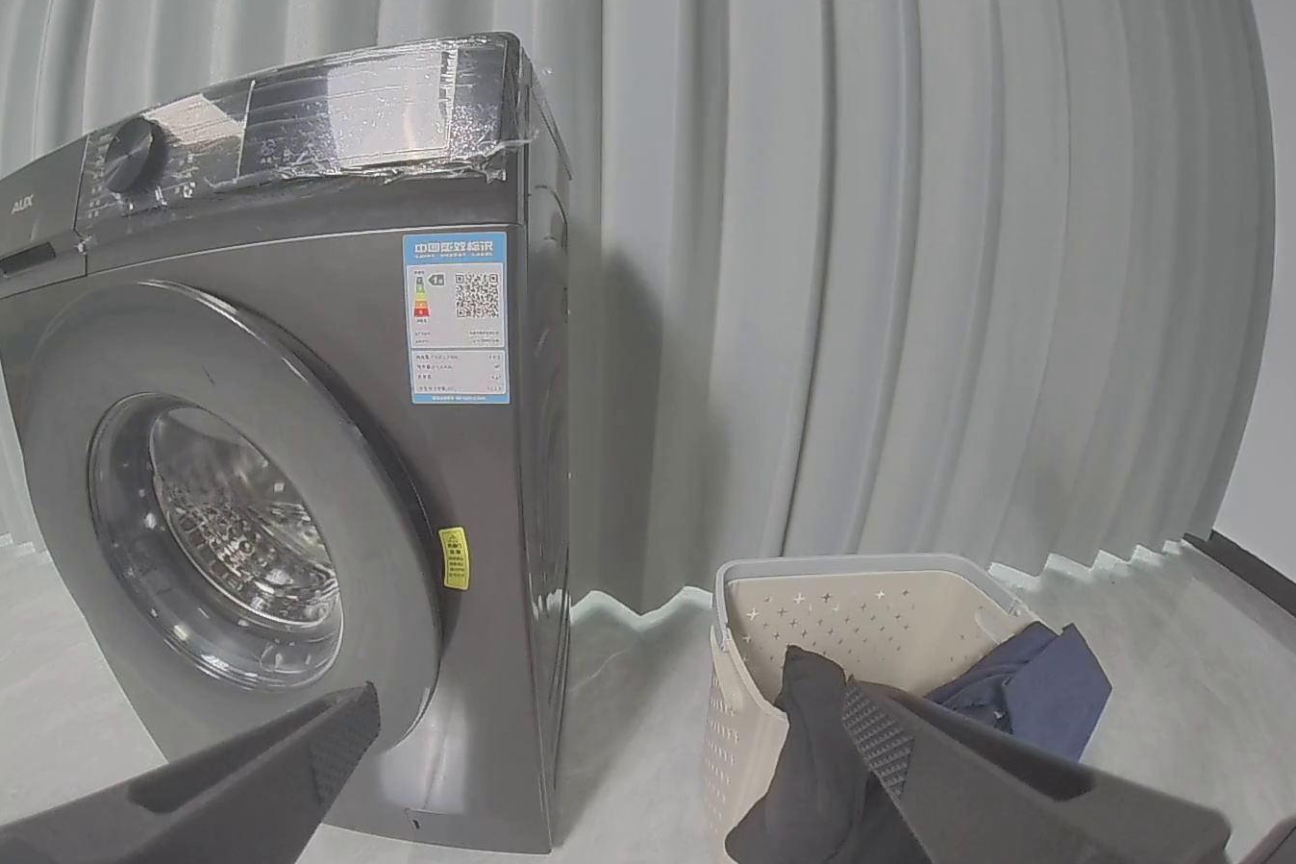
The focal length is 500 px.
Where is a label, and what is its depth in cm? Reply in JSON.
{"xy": [455, 320], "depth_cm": 30.5}
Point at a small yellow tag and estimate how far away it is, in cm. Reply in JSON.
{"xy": [455, 558], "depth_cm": 36.3}
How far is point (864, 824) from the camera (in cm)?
32.4
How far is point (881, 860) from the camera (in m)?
0.38
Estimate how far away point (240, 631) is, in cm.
44.9
